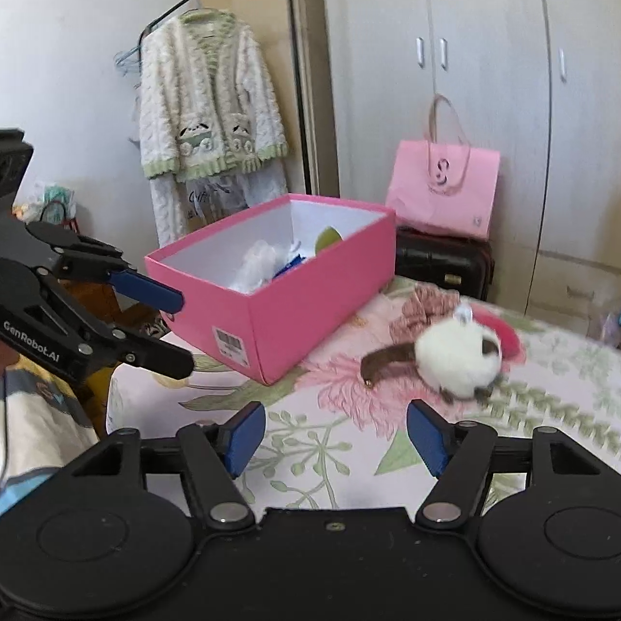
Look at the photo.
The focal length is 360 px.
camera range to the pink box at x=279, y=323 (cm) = 34.8
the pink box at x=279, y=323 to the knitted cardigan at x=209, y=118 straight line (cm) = 104.4
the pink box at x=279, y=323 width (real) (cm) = 32.3
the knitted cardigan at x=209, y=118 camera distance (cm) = 102.3
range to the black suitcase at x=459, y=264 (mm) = 922
